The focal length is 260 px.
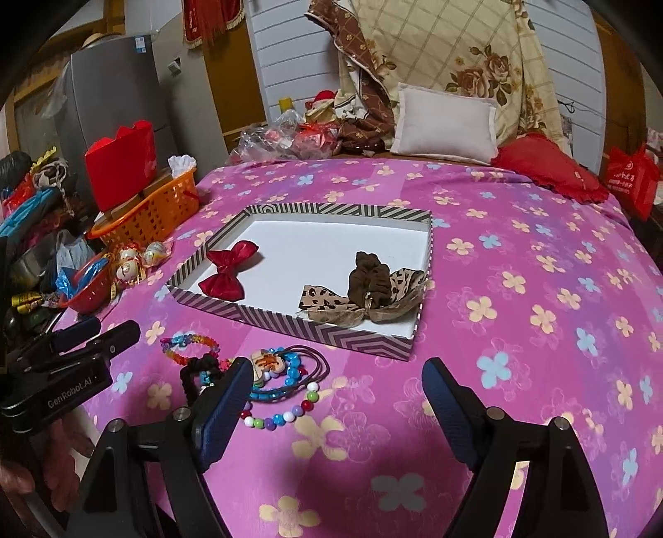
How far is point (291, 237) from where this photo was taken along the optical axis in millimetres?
401

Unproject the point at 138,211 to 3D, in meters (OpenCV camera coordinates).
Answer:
(-0.418, -0.178, 0.408)

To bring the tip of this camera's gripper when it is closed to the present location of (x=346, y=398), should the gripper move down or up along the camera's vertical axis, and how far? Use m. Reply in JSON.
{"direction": "down", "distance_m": 0.053}

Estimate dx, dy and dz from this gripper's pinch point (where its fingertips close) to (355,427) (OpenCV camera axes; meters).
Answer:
(0.016, 0.071, 0.057)

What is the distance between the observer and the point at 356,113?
83.0cm

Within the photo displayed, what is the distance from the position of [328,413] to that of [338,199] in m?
0.39

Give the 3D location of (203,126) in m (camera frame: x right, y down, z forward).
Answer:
(-0.823, -1.060, 1.199)

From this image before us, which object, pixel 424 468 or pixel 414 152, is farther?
pixel 414 152

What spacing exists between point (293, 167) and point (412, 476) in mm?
813

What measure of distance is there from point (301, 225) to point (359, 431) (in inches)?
13.26

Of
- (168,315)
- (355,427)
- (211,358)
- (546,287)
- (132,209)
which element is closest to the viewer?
(355,427)

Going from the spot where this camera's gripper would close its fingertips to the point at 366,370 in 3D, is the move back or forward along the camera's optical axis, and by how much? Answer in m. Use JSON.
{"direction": "forward", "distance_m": 0.094}

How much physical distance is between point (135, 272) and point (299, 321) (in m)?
0.40

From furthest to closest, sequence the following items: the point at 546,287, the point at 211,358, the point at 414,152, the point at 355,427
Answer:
1. the point at 414,152
2. the point at 546,287
3. the point at 211,358
4. the point at 355,427

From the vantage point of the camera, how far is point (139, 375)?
243 millimetres

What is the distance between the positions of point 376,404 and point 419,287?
117 mm

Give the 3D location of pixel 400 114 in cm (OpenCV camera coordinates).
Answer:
(27.1, -73.1, 82.1)

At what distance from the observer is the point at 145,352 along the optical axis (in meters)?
0.27

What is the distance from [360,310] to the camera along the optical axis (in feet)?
0.82

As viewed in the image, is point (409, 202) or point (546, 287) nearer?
point (546, 287)

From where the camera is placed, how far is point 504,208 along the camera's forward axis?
1.342ft

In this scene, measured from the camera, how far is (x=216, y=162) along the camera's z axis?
1.38 m

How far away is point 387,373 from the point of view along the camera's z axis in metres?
0.22

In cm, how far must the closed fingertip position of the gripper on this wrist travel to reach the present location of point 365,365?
10.6

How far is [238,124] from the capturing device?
1.16 meters

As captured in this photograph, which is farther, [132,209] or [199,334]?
[132,209]

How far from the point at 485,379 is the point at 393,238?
0.774ft
